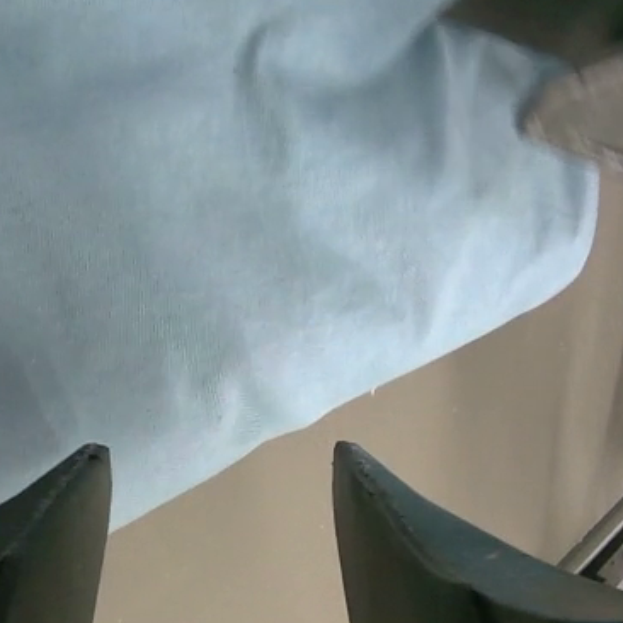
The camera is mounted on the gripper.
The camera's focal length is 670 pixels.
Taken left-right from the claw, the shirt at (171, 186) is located 12 mm left.
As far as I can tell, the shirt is 161 mm from the camera.
